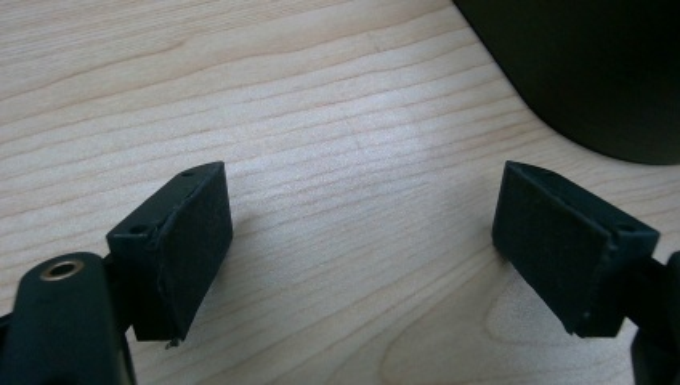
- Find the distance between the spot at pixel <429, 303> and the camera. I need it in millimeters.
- 94 mm
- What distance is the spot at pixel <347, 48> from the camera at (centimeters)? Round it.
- 13 cm
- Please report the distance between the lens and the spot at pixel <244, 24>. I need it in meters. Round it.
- 0.14 m
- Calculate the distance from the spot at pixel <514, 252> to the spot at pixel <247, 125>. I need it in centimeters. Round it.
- 9 cm
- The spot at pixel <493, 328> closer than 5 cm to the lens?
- no
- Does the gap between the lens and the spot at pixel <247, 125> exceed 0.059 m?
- yes
